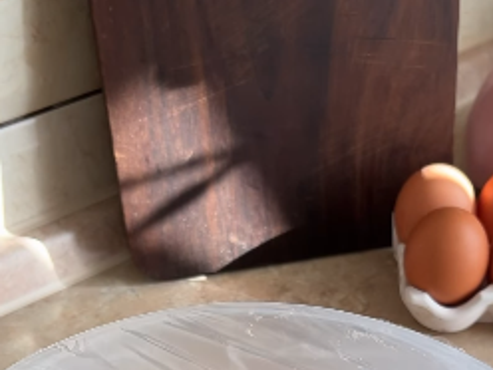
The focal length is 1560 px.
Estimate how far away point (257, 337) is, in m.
0.763
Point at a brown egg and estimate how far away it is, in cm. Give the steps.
Pixel: (448, 255)
Endpoints: (444, 303), (452, 207)
Apparent size = sqrt((452 - 444)^2 + (303 - 207)^2) = 96 px
Actual size: about 5.2 cm
Distance = focal length * actual size / apparent size = 1560 * 5.2 / 96 = 84.5 cm
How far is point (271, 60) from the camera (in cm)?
85.0
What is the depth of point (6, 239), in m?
0.870
